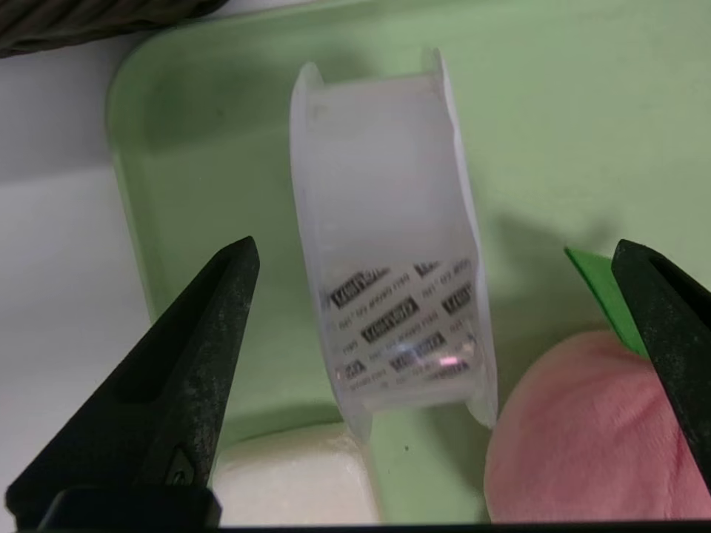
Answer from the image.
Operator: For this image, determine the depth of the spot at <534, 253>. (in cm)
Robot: 19.4 cm
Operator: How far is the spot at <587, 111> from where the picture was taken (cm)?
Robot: 18.6 cm
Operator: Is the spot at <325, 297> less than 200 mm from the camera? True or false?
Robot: true
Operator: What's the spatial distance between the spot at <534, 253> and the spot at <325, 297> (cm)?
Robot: 12.3 cm
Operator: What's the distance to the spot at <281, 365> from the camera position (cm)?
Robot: 20.8 cm
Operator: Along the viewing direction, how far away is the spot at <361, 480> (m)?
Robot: 0.182 m
